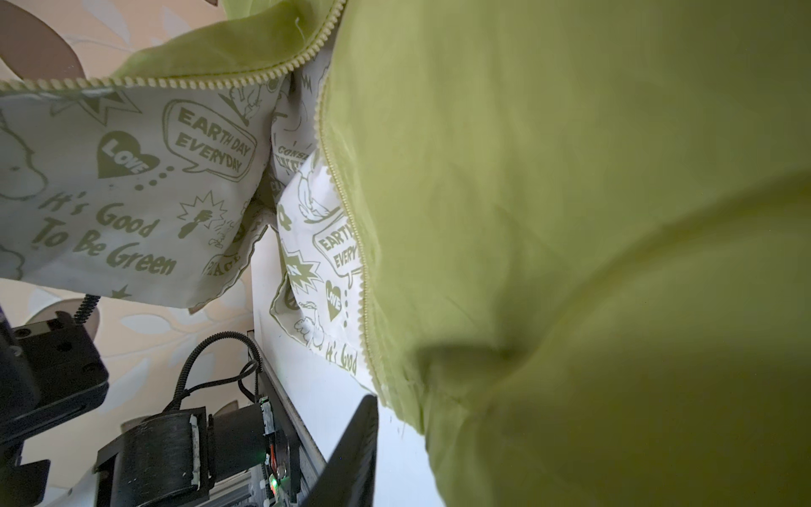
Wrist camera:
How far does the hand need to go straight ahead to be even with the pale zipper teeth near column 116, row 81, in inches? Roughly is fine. 3 in
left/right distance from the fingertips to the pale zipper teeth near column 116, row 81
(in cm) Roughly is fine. left by 13 cm
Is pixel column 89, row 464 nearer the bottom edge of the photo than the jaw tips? yes
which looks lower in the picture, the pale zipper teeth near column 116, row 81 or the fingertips the fingertips
